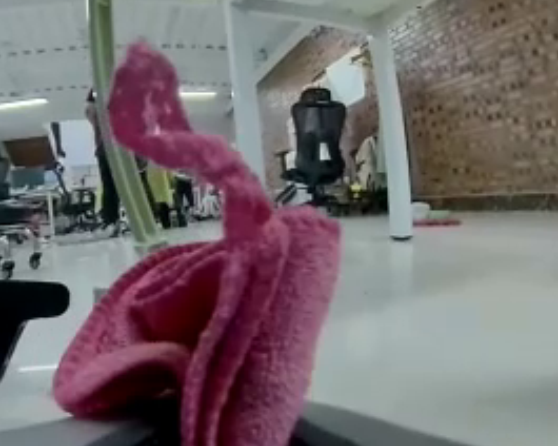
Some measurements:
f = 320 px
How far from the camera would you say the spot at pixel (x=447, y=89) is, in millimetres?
~2464 millimetres.
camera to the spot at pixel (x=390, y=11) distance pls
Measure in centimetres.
~90 centimetres.
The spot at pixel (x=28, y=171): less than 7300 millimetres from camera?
Yes.
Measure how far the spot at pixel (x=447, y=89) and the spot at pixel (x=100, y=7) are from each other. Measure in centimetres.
~293 centimetres.
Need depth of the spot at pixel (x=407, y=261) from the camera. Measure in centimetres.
~68 centimetres.
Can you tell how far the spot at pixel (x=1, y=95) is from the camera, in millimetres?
~4398 millimetres.
